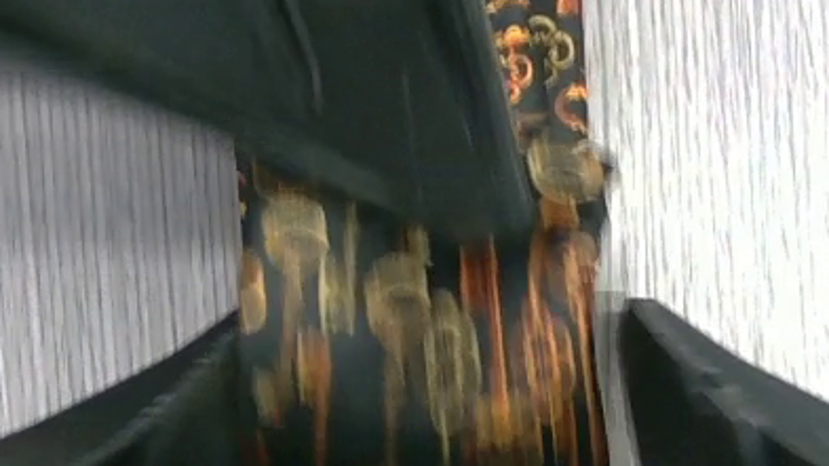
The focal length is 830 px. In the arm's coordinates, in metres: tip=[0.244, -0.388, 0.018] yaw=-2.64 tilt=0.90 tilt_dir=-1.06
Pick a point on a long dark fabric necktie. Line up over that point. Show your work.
Long dark fabric necktie: pixel (416, 376)
Going straight down, the gripper lands at: (460, 312)
Error right in the picture ≈ -0.005 m
Error up in the picture ≈ -0.005 m
Picture right, in the arm's axes = (cos(yaw), sin(yaw)) = (cos(-2.64), sin(-2.64)) = (-0.877, -0.481)
Picture up, in the arm's axes = (-sin(yaw), cos(yaw)) = (0.481, -0.877)
Move = error right × picture right + error up × picture up = -0.005 × (-0.877, -0.481) + (-0.005) × (0.481, -0.877) = (0.002, 0.007) m
New position = tip + move = (0.244, -0.388) + (0.002, 0.007) = (0.246, -0.381) m
Length of the move = √(0.002² + 0.007²) = 0.007 m
Lined up to begin with (within 0.02 m)? 0.007 < 0.02, so yes
